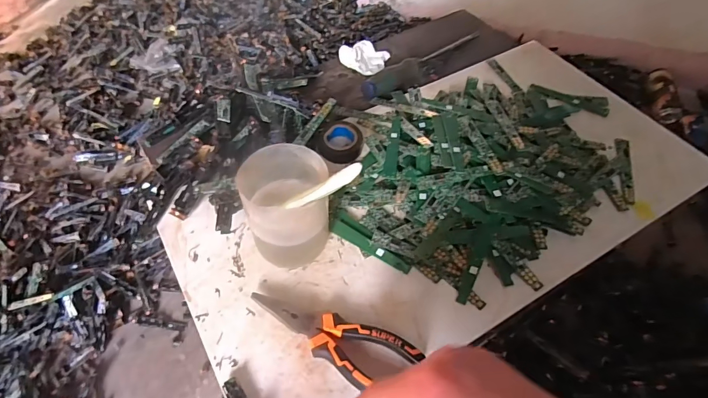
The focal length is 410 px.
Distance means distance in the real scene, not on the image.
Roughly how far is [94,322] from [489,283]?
2.305ft

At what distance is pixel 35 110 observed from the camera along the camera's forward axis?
103.0 centimetres

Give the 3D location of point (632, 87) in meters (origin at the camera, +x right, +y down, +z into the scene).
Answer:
(0.707, -0.284, 1.109)

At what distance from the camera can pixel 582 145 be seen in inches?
19.79

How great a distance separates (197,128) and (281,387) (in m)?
0.310

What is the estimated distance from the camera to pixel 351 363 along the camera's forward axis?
1.093 feet

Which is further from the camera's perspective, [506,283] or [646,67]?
[646,67]

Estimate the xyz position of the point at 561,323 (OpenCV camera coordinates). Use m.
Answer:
(0.344, 0.208, 0.709)

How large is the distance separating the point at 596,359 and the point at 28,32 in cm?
168.7

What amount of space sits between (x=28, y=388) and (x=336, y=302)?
65.6 cm

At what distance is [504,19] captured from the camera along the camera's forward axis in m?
1.192

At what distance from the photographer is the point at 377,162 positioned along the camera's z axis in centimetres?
46.8

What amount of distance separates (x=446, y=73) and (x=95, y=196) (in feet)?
2.599

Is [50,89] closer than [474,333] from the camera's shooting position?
No

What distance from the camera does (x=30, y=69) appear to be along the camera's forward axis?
111.1cm

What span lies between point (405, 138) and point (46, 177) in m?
0.894

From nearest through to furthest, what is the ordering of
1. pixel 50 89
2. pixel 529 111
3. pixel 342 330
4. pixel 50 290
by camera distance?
1. pixel 342 330
2. pixel 529 111
3. pixel 50 290
4. pixel 50 89

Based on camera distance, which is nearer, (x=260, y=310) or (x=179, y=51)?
(x=260, y=310)

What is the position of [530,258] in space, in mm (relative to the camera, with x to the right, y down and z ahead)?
(175, 60, 424)

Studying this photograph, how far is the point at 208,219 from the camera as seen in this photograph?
1.366 ft

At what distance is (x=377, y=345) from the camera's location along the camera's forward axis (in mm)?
343

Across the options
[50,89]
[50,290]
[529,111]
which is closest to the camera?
[529,111]

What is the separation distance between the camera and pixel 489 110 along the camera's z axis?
0.505 m
